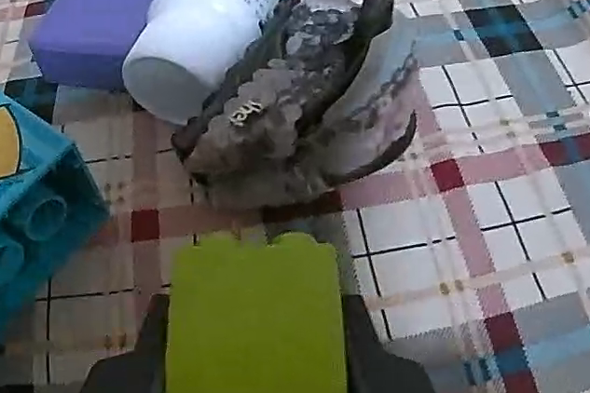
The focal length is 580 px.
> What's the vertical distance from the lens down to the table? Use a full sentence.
The lens's height over the table is 13 cm.
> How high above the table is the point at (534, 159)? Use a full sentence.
Measured up from the table, the point at (534, 159) is at 0 cm.
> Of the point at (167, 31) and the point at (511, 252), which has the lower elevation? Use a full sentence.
Of the point at (167, 31) and the point at (511, 252), the point at (511, 252) is lower.
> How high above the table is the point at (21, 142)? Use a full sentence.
Measured up from the table, the point at (21, 142) is at 3 cm.
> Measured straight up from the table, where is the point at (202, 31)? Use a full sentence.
Relative to the table, the height of the point at (202, 31) is 3 cm.
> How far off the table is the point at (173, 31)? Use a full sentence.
Measured up from the table, the point at (173, 31) is at 3 cm.
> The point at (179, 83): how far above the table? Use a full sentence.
Relative to the table, the height of the point at (179, 83) is 2 cm.
